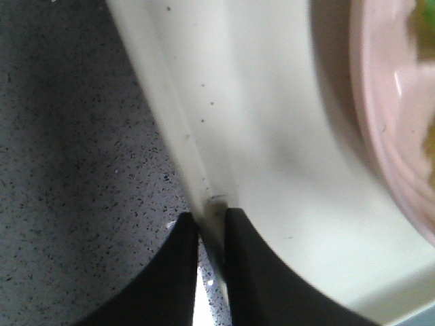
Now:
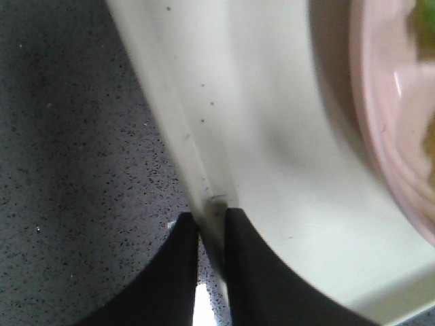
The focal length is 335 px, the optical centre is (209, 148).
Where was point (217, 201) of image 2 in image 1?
moved
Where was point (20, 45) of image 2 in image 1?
out of view
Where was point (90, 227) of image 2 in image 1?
[62, 84]
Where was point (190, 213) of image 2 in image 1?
on the gripper
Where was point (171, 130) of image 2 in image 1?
moved
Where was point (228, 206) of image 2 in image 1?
moved
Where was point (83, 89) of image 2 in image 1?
out of view
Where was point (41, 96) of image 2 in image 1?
out of view
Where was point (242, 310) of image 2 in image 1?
on the gripper
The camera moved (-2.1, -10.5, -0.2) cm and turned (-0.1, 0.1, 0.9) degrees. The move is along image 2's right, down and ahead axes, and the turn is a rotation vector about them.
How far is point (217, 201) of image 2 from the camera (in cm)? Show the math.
Match in image 1: it moved, so can't triangulate
Depth by eye ≈ 13.3 cm
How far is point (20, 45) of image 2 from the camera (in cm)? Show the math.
Match in image 1: out of view, so can't triangulate
Depth by eye ≈ 24.7 cm
